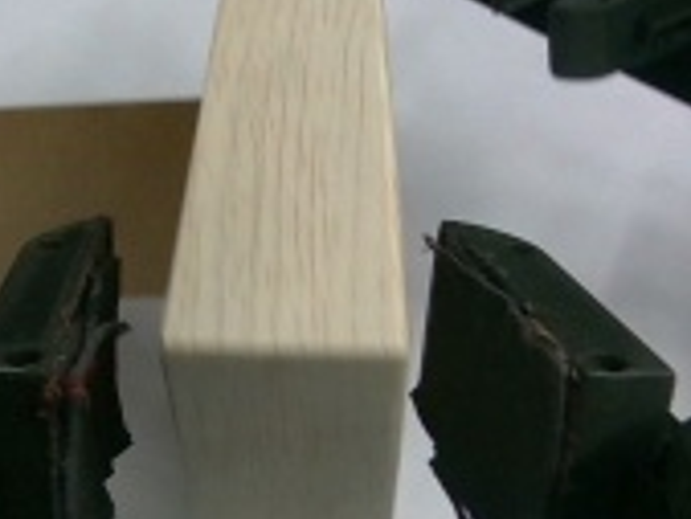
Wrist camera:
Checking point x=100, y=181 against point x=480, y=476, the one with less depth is point x=480, y=476.
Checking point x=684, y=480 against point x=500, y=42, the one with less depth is point x=684, y=480.
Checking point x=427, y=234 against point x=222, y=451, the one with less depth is point x=222, y=451.
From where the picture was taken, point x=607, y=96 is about 0.54 m away.
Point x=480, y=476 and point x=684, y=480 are 0.02 m apart.
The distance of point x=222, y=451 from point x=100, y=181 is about 0.17 m.
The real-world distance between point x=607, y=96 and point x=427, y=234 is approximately 0.20 m.
